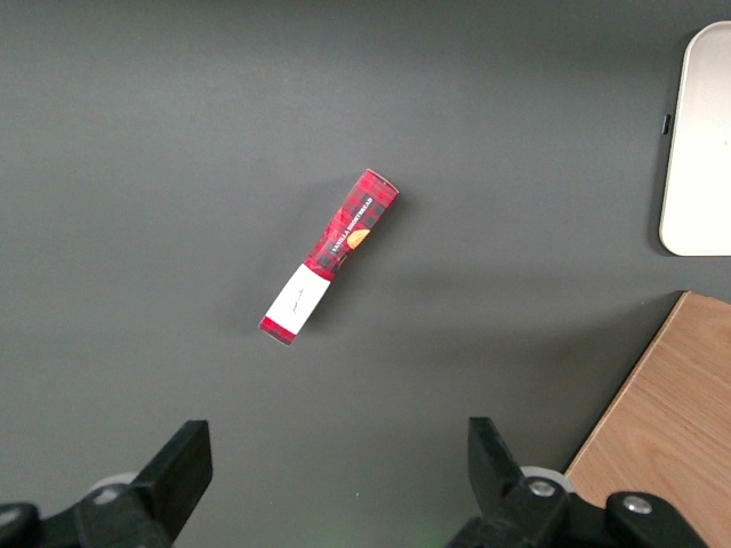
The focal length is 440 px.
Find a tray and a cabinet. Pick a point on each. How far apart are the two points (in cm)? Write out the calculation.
Tray: pixel (697, 150), depth ≈ 52.6 cm
Cabinet: pixel (663, 434), depth ≈ 51.1 cm
Offset in the image plane ≈ 33.8 cm
Depth offset = 52.6 − 51.1 = 1.5 cm
Total distance = √(offset in the image plane² + depth offset²) = √(33.8² + 1.5²) = 33.8 cm
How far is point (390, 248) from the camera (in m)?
0.55
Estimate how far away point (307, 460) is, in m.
0.63
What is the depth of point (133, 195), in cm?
53.3
